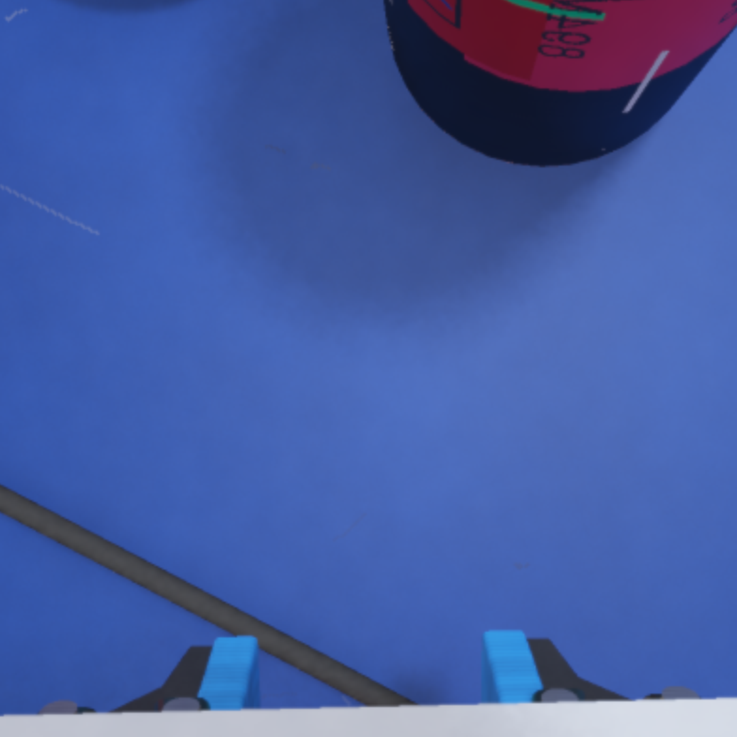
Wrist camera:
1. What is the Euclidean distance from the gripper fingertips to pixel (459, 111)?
About 0.101 m
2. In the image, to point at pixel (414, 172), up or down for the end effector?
Up
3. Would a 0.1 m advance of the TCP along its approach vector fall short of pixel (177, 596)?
No
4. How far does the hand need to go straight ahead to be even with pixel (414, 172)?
About 0.076 m
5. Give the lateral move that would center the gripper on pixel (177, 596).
Left by 0.039 m
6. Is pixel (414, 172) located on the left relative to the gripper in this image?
No
